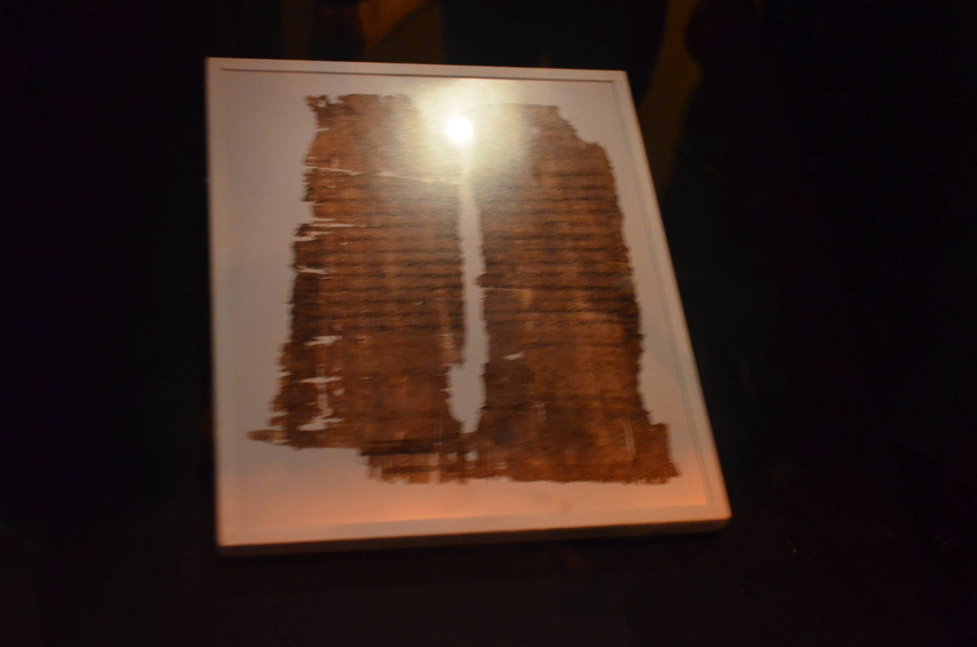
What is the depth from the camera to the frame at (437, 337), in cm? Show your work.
Edge pixels: (210, 311), (684, 311)
Real size parallel to the image plane ≈ 24.2 cm
Apparent size = 684 - 210 = 474 px
Focal length ≈ 1300 px
Depth = focal length × real size / apparent size = 1300 × 24.2 / 474 = 66.4 cm
